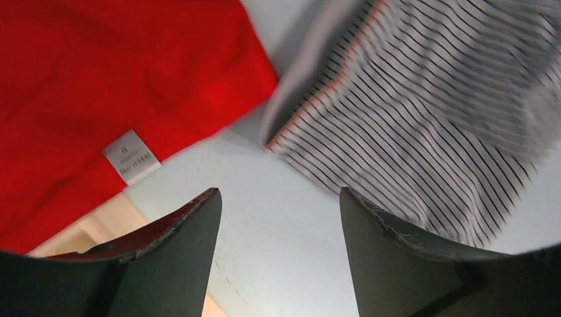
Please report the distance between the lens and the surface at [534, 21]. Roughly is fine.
Around 21 centimeters.

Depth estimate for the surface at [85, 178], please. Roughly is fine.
Around 22 centimeters.

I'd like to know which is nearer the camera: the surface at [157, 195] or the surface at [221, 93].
The surface at [221, 93].

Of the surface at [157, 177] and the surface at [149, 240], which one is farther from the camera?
The surface at [157, 177].

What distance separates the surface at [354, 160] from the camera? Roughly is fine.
Around 24 centimeters.

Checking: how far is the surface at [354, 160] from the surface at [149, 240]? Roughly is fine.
Around 19 centimeters.

